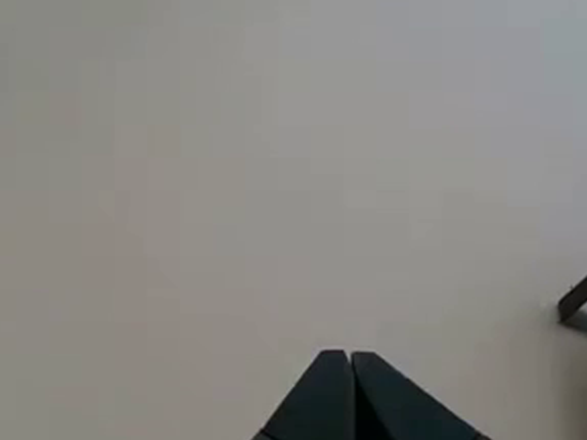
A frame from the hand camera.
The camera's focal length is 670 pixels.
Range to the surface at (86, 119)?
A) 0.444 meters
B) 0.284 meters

B

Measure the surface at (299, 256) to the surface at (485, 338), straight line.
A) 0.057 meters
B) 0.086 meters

B

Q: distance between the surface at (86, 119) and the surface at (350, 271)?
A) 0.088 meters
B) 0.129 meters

B

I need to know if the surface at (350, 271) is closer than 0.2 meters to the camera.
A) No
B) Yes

A

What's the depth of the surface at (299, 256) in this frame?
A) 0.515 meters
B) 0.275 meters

B

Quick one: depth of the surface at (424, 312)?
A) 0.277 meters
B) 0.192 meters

A

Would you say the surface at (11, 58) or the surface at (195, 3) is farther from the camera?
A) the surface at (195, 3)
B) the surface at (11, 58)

A

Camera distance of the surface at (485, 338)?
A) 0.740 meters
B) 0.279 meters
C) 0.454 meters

B

